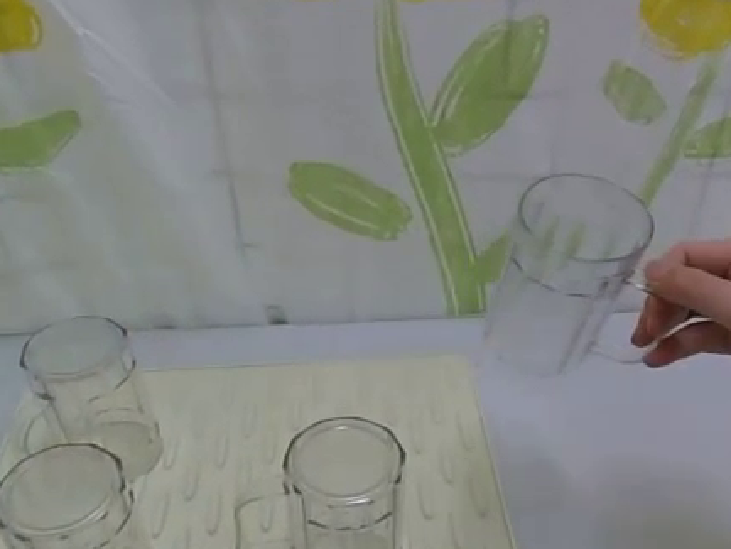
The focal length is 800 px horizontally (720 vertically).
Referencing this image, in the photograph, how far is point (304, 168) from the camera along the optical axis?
66.8cm

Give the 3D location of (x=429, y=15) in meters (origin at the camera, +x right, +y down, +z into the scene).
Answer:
(0.048, -0.217, 0.592)

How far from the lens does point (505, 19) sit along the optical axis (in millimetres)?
597

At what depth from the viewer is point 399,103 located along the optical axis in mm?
638

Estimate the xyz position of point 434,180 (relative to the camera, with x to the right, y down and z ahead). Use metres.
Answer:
(0.060, -0.091, 0.686)

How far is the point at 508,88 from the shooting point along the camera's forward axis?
2.083ft

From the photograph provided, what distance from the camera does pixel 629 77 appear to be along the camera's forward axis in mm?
631

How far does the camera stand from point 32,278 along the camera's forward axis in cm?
73.1

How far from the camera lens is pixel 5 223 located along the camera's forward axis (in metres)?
0.682

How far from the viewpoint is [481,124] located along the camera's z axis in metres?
0.656

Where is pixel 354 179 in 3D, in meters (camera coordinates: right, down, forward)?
(-0.009, -0.090, 0.676)

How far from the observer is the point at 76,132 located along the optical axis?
64.0 centimetres
